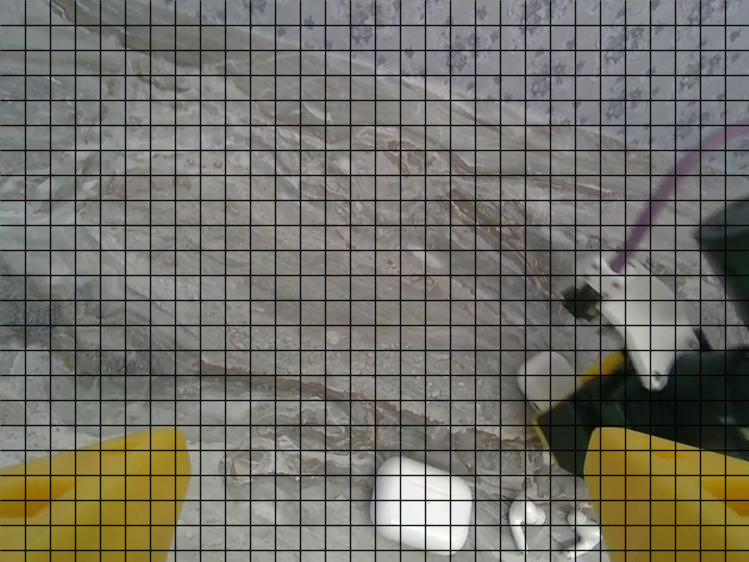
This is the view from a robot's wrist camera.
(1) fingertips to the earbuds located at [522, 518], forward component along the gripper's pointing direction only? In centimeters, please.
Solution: Around 12.6 centimetres forward.
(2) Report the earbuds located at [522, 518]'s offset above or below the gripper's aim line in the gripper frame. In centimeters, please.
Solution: Offset is 18.5 centimetres down.
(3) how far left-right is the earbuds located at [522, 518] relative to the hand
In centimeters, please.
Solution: About 8.6 centimetres to the right.
